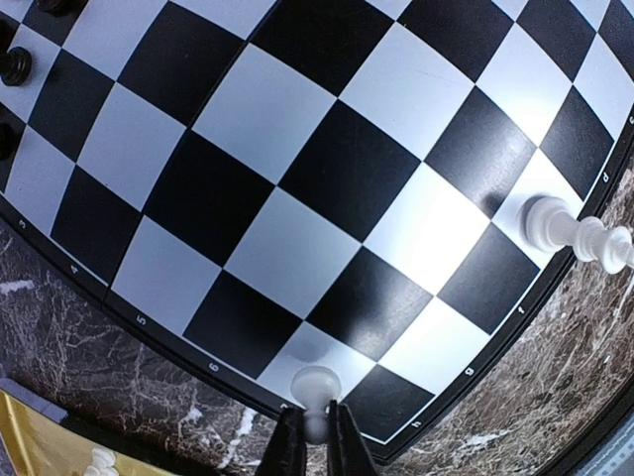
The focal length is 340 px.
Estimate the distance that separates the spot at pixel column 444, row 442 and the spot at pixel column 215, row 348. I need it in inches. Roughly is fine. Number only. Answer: 5
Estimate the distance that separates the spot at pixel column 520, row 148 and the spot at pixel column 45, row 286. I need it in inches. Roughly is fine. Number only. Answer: 8
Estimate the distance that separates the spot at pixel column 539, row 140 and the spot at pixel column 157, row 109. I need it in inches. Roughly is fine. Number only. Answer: 5
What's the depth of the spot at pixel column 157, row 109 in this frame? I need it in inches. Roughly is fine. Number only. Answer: 4
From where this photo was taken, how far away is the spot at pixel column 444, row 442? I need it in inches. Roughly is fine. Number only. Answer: 6
